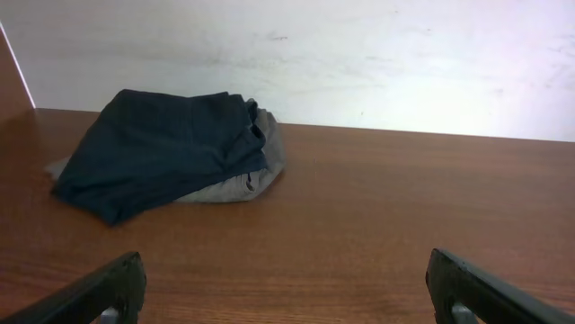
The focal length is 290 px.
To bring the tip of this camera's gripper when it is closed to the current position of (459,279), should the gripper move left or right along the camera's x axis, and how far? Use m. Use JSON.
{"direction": "right", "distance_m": 0.047}

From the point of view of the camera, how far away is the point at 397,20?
0.516 m

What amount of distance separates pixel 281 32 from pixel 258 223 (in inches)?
14.09

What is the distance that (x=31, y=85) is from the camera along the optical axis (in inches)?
23.38

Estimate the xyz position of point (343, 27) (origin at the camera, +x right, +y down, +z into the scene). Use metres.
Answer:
(0.100, -0.244, 0.524)

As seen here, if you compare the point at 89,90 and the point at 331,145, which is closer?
the point at 331,145

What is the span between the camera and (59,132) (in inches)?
20.88

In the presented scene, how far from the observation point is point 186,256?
0.309 meters

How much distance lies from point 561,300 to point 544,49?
1.543ft

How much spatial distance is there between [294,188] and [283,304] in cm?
18.4

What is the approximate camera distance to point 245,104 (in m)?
0.525

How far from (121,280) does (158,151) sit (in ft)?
1.081

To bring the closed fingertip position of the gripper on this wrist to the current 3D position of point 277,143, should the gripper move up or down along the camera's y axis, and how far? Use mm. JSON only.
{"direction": "up", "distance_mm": 68}

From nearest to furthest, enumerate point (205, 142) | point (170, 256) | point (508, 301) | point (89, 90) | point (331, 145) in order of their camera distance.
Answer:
point (508, 301) → point (170, 256) → point (205, 142) → point (331, 145) → point (89, 90)

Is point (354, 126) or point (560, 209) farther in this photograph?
point (354, 126)

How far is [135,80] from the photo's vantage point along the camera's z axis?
1.913ft

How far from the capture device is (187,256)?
30.9 cm

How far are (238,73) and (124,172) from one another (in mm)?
305

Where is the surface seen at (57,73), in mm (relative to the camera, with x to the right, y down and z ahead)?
(-465, -180, 580)

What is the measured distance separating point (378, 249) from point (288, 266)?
0.351 ft

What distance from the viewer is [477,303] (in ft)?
0.233

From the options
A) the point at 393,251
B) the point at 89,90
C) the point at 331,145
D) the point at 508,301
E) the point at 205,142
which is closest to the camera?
the point at 508,301

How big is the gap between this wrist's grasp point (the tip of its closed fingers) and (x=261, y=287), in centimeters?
20.8

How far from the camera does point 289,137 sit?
57.0 cm

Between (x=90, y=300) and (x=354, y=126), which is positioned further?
(x=354, y=126)

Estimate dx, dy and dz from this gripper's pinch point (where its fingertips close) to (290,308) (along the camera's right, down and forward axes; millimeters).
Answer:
(3, 99, 170)

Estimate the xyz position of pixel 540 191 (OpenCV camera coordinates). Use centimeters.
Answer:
(39.9, 4.5, 45.7)
